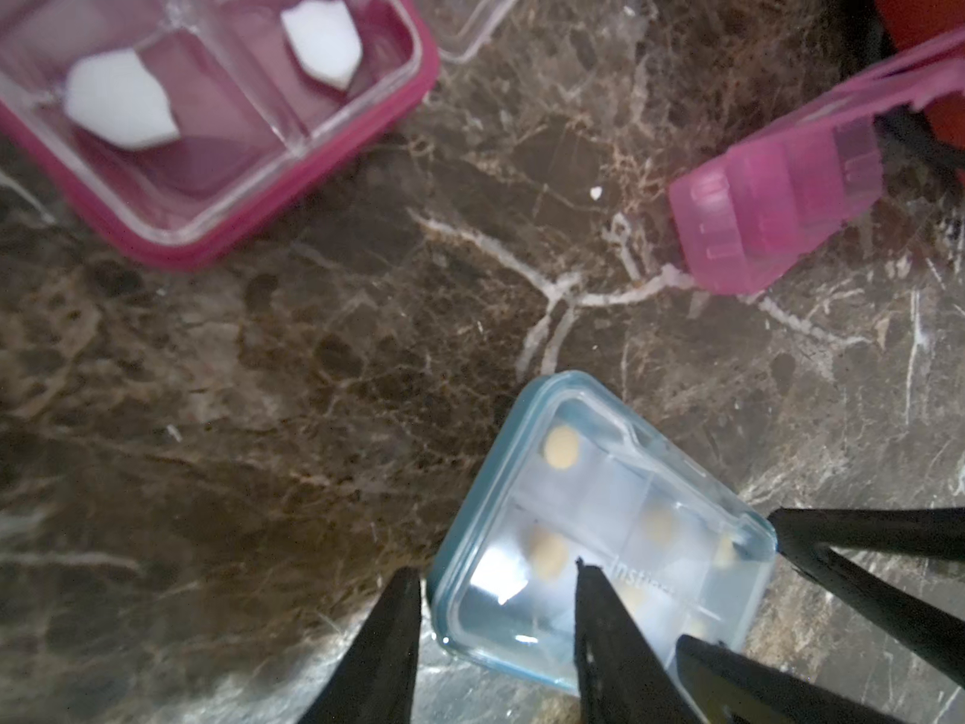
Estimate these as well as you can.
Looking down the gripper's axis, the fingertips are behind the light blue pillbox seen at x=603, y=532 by 1.0 inches.
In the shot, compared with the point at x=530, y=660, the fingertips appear higher.
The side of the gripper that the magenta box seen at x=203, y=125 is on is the left.
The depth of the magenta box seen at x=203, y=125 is 2.9 inches.
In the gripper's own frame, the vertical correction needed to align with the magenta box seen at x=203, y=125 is 3.6 inches up.
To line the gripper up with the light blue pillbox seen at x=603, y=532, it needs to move 1.3 inches to the right.
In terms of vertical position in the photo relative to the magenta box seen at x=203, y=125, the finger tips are further down.
